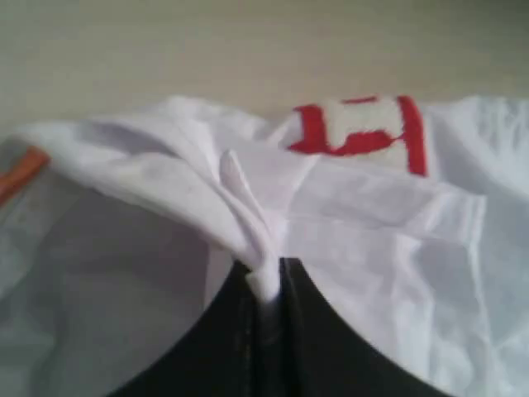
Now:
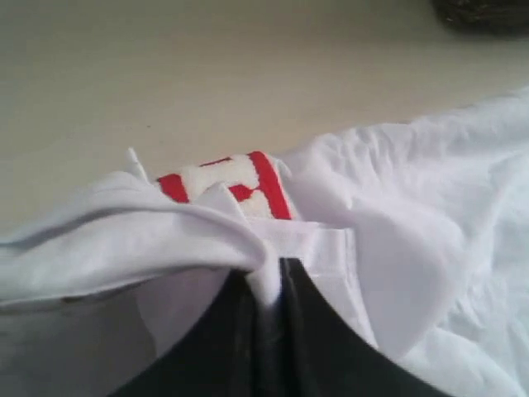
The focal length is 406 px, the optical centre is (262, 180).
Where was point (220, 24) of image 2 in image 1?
out of view
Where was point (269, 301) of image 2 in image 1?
moved
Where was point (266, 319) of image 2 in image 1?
on the gripper
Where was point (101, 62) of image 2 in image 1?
out of view
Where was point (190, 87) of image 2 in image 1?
[348, 15]
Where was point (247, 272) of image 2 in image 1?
on the gripper
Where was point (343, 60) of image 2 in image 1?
[490, 33]
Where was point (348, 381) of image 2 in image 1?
on the gripper
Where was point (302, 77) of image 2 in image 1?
[452, 37]
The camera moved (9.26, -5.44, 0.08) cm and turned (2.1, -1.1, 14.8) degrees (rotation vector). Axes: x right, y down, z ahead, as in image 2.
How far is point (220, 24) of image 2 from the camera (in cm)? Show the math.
Match in image 1: out of view, so can't triangulate
Depth by eye ≈ 34.1 cm
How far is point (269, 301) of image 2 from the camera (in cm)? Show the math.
Match in image 1: it moved, so can't triangulate
Depth by eye ≈ 9.3 cm
